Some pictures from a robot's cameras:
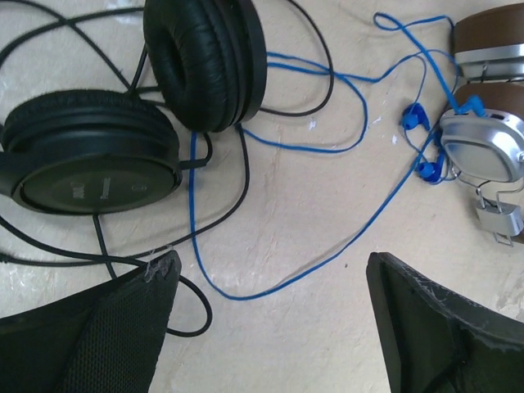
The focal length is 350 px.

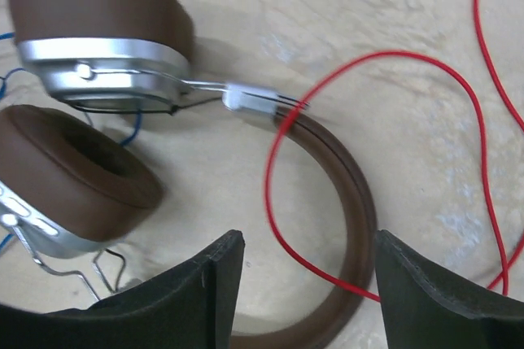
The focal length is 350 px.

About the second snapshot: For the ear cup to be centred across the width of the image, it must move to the right.
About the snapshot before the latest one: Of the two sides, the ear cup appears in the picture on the right.
